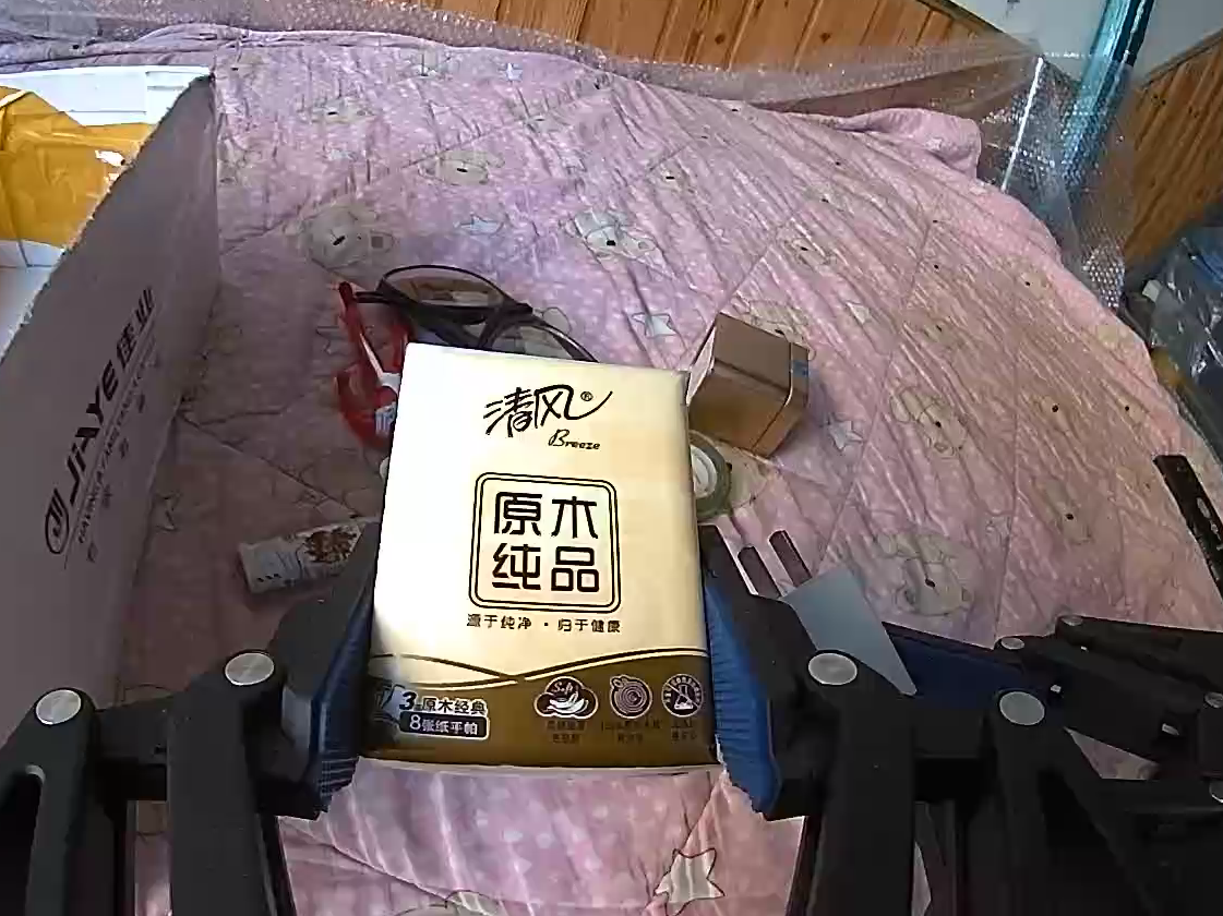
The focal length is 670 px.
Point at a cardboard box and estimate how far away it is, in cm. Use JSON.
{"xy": [748, 377], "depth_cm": 30.5}
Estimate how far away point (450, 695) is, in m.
0.087
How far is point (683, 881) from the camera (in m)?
0.175
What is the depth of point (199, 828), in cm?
4.8
